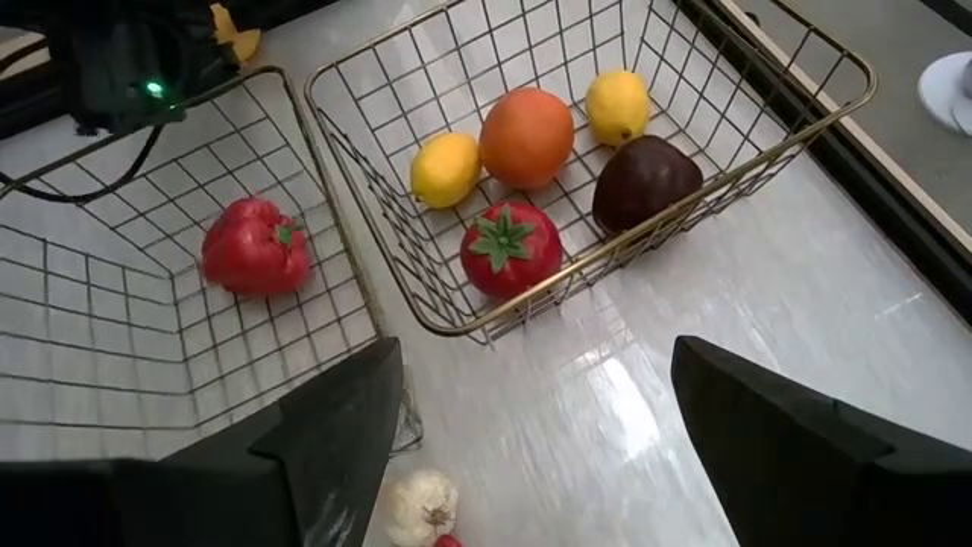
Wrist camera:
Prompt: From the gripper's fingertips, which is farther away: the red pepper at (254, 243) or the red tomato at (511, 252)?
Response: The red pepper

Prompt: Tell me if the lemon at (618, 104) is up or down from the red pepper in this photo.
Response: Up

Prompt: Which horizontal direction in the frame leads the red pepper to the lemon?
Response: Right

